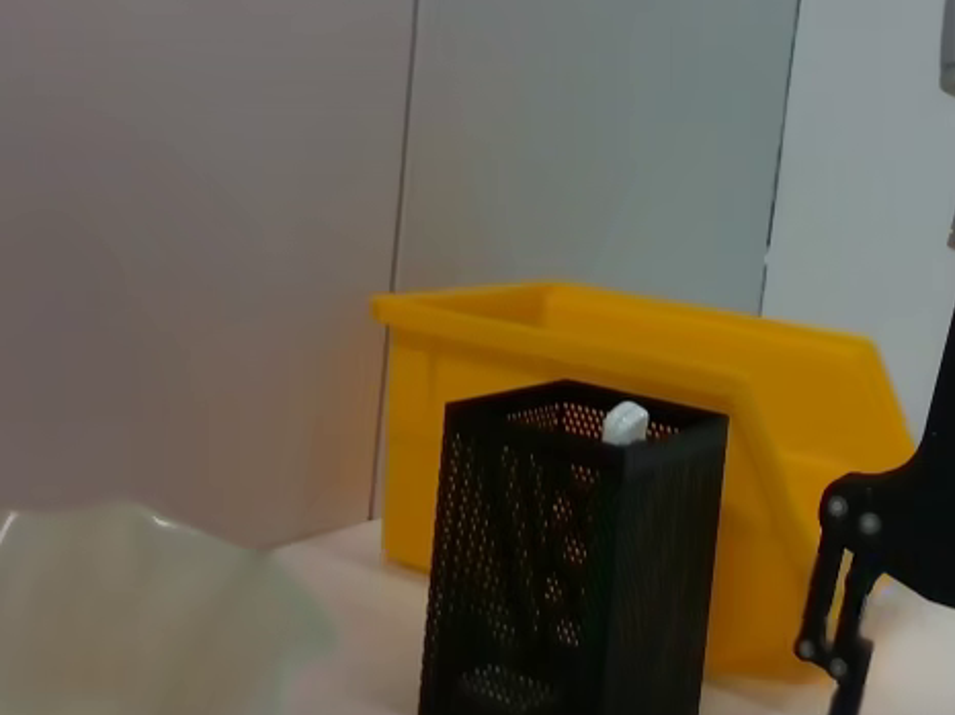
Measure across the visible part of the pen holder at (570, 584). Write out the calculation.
Actual size: about 9.6 cm
Opposite edges: (431, 555), (711, 584)
Size in the image = sqrt((711 - 431)^2 + (584 - 555)^2) = 281 px
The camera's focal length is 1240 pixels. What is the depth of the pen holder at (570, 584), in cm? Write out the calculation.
Depth = focal length * actual size / size in the image = 1240 * 9.6 / 281 = 42.4 cm
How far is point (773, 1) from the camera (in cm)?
90.2
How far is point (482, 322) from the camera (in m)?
0.516
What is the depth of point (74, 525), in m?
0.426
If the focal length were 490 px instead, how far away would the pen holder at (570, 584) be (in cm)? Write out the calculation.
Depth = focal length * actual size / size in the image = 490 * 9.6 / 281 = 16.7 cm
